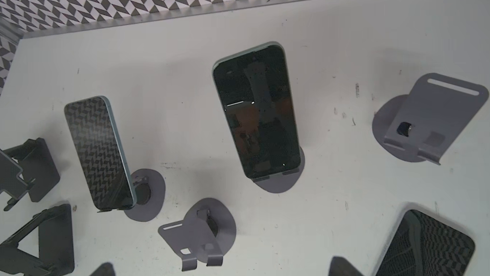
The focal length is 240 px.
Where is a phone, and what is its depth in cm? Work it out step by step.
Pixel: (255, 111)
Edge pixels: (245, 50), (275, 174)
Apparent size = sqrt((275 - 245)^2 + (174 - 50)^2) = 128 px
True size ≈ 14.0 cm
Distance = focal length * true size / apparent size = 240 * 14.0 / 128 = 26.2 cm
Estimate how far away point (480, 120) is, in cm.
29.9
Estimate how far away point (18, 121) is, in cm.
56.0
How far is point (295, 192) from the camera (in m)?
0.341
